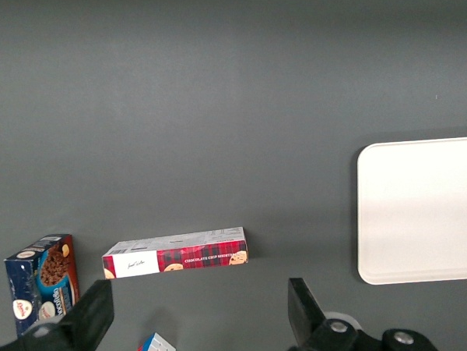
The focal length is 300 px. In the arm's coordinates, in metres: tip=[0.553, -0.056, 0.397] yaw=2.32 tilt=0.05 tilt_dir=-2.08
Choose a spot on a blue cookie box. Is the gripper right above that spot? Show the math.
Blue cookie box: pixel (38, 283)
Spot straight below the gripper: (215, 185)
Error right in the image ~ -0.281 m
Error up in the image ~ -0.143 m
Image right, in the arm's axes = (cos(yaw), sin(yaw)) = (cos(2.32), sin(2.32)) = (-0.681, 0.732)
Image up, in the arm's axes = (-sin(yaw), cos(yaw)) = (-0.732, -0.681)
Move = error right * image right + error up * image up = -0.281 * (-0.681, 0.732) + (-0.143) * (-0.732, -0.681) = (0.296, -0.108) m
Goal = tip + move = (0.553, -0.056) + (0.296, -0.108) = (0.849, -0.164) m
Distance to move = sqrt(0.296**2 + (-0.108)**2) = 0.315 m
Lined up (within 0.02 m)? 0.315 >= 0.02, so no
